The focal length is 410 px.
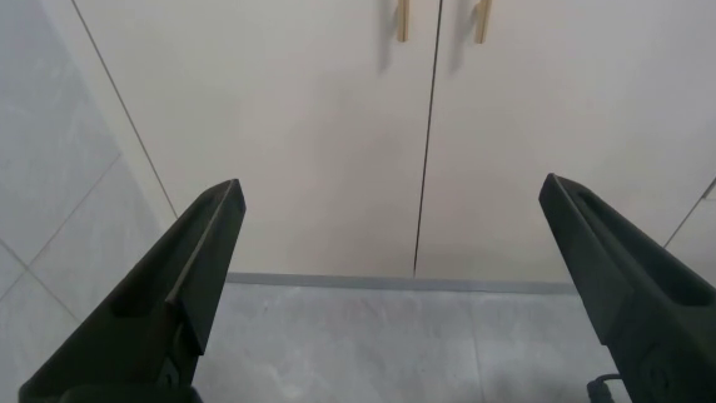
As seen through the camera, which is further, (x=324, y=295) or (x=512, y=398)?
(x=324, y=295)

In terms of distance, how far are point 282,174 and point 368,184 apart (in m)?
0.121

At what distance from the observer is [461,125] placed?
0.492m

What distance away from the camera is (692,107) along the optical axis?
17.69 inches

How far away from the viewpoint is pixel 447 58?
1.431 feet

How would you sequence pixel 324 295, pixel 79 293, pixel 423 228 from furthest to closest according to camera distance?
pixel 324 295 → pixel 423 228 → pixel 79 293

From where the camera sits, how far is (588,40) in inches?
16.16

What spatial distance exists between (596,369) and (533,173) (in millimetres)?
416

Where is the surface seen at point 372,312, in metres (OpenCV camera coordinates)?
(0.027, 0.218, 0.787)

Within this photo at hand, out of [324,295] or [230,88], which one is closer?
[230,88]

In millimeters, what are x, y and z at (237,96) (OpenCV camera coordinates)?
(-145, -125, 486)

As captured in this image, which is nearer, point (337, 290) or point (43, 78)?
point (43, 78)

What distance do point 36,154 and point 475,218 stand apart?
550 mm

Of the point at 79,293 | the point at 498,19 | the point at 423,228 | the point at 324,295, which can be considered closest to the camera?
the point at 498,19

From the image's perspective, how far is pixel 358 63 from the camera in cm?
44.7

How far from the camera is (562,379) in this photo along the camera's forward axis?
0.686 m

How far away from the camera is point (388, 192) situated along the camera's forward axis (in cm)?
57.6

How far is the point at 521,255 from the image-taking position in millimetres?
652

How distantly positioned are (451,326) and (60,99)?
2.271 feet

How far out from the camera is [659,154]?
1.628ft

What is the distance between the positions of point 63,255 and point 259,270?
306 millimetres

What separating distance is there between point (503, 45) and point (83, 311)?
58.6 centimetres

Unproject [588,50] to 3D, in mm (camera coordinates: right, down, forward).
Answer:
(241, -158, 417)
